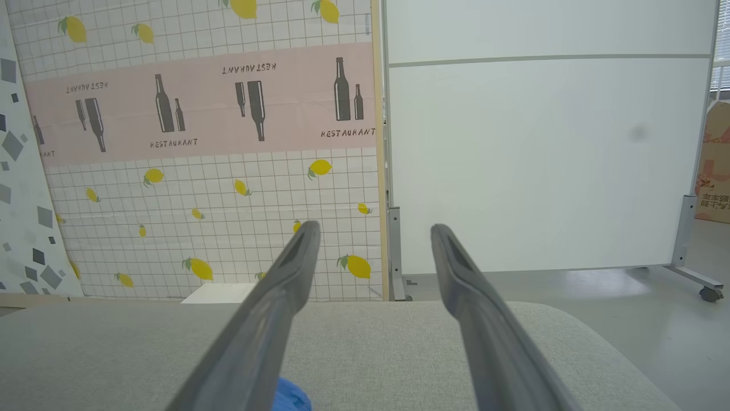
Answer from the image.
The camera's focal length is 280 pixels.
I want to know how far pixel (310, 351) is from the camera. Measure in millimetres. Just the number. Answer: 372
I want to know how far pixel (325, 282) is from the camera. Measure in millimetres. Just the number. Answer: 1010
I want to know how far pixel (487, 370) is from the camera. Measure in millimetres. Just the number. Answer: 63
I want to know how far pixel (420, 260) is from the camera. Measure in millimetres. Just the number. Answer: 1142
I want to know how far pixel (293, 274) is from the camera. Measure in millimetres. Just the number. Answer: 86
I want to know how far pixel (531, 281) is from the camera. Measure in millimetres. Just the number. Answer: 1175
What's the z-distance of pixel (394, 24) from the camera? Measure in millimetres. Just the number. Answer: 967
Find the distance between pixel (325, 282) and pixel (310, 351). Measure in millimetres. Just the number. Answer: 647
